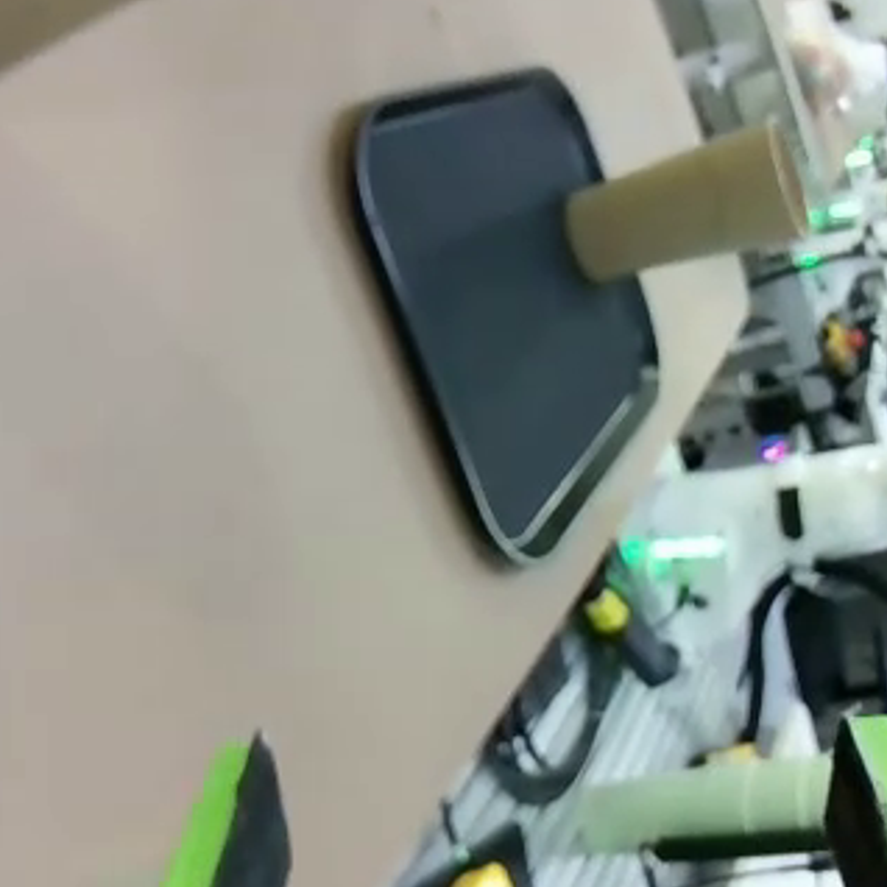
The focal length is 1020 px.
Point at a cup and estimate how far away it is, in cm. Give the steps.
Pixel: (729, 193)
Edges: (672, 158), (695, 258)
Apparent size = √((695 − 672)² + (258 − 158)²) = 103 px
True size ≈ 7.0 cm
Depth = focal length × true size ÷ apparent size = 1020 × 7.0 ÷ 103 = 69.3 cm
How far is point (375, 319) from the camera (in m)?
0.482
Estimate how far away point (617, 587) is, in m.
0.929
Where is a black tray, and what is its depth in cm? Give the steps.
Pixel: (531, 358)
Edges: (443, 89), (584, 504)
Apparent size = √((584 − 443)² + (504 − 89)²) = 438 px
True size ≈ 26.3 cm
Depth = focal length × true size ÷ apparent size = 1020 × 26.3 ÷ 438 = 61.2 cm
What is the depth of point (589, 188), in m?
0.709
